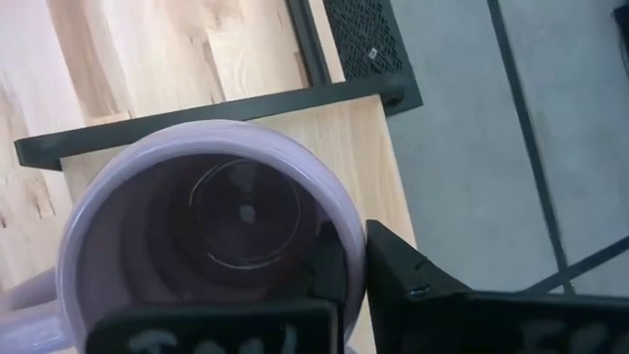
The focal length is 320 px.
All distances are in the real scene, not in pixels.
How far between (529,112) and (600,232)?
2.658ft

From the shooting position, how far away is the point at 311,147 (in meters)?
0.206

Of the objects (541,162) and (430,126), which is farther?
(541,162)

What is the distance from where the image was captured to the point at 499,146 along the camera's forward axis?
1.567 meters

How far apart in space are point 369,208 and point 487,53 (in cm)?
171.3

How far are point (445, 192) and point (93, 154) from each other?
146.7 centimetres

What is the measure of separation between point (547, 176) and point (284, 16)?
1808 millimetres

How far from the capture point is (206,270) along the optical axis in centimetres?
14.2

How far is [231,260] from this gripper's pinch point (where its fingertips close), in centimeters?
6.4

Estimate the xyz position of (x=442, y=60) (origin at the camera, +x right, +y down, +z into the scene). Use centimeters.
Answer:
(59.3, -55.5, 148.6)

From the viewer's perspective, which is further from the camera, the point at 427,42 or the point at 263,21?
the point at 427,42

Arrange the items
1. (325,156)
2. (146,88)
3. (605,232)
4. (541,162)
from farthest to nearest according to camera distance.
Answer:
(605,232), (541,162), (146,88), (325,156)

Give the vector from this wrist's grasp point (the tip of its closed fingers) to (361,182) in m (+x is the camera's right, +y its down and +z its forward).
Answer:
(0.020, -0.016, 0.107)

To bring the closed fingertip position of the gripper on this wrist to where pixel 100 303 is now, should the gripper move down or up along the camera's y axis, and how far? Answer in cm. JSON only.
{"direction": "down", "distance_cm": 2.0}

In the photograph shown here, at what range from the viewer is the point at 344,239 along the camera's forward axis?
88 millimetres

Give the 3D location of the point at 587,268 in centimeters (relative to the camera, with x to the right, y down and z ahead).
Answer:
(146.7, 48.5, 171.2)

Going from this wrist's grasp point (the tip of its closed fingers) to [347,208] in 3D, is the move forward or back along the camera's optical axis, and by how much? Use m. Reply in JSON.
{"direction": "back", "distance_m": 0.019}

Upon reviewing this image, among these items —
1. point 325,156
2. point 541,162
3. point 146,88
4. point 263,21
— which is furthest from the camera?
point 541,162

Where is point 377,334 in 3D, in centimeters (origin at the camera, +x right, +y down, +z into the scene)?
(1.6, 4.1, 8.4)

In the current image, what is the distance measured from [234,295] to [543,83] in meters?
2.061

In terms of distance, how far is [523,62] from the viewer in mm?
1649

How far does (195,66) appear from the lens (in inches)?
12.97

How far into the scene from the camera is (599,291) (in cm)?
173.2

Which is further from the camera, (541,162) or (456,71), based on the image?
(541,162)

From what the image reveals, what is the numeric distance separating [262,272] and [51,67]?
0.300 meters

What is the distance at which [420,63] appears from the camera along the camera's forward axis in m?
1.442

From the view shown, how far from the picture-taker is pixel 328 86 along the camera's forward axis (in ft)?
0.621
